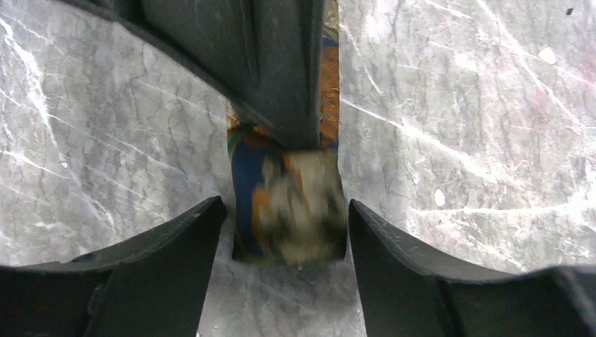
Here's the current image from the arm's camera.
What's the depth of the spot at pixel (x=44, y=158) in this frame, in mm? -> I'd estimate 153 millimetres.
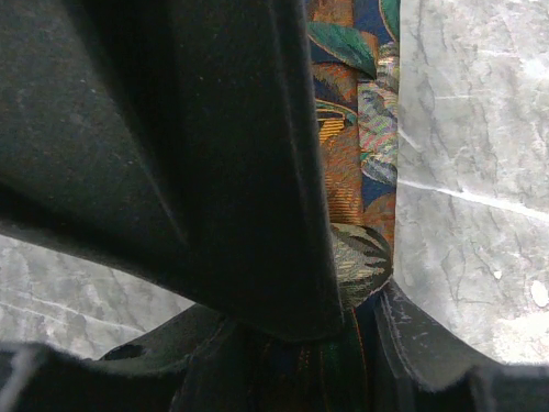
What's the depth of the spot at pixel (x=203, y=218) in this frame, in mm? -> I'd estimate 78 millimetres.
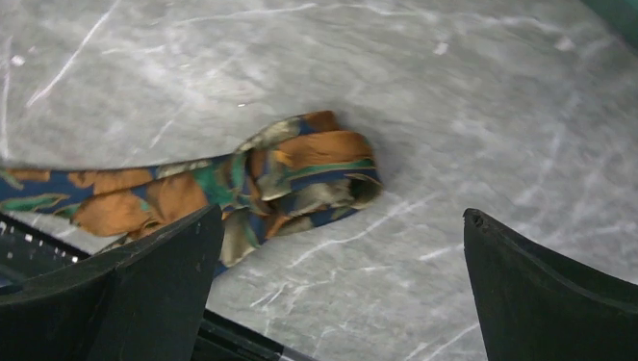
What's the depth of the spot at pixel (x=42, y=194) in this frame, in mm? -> I'd estimate 337 millimetres.
